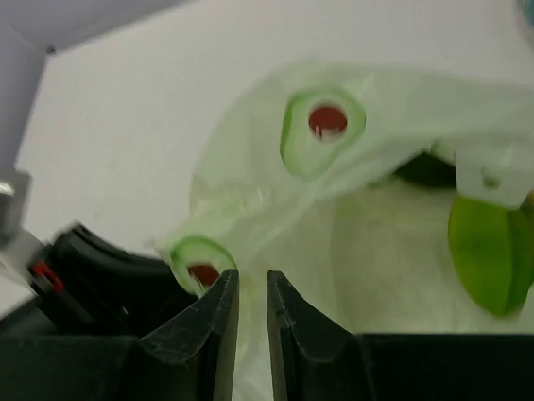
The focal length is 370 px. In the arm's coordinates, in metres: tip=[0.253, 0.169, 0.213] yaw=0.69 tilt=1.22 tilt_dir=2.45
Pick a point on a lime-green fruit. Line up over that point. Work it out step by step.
Lime-green fruit: at (491, 240)
Going straight down, the gripper lands at: (367, 316)
Offset right in the picture ~ 0.103 m
Offset up in the picture ~ 0.049 m
Picture right, in the arm's axes = (cos(yaw), sin(yaw)) = (cos(0.69), sin(0.69)) = (0.771, 0.637)
Picture up, in the arm's axes = (-sin(yaw), cos(yaw)) = (-0.637, 0.771)
Move = offset right * picture right + offset up * picture up = 0.103 * (0.771, 0.637) + 0.049 * (-0.637, 0.771) = (0.048, 0.103) m
Target = tip + move = (0.253, 0.169) + (0.048, 0.103) = (0.301, 0.272) m
Distance to move = sqrt(0.048**2 + 0.103**2) = 0.114 m
Already lined up (within 0.02 m)? 0.114 >= 0.02, so no
